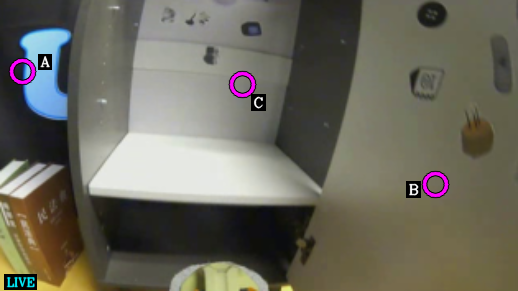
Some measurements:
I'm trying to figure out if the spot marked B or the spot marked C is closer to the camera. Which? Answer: The spot marked B.
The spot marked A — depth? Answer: About 18.7 inches.
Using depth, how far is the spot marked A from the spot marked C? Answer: About 25.1 inches.
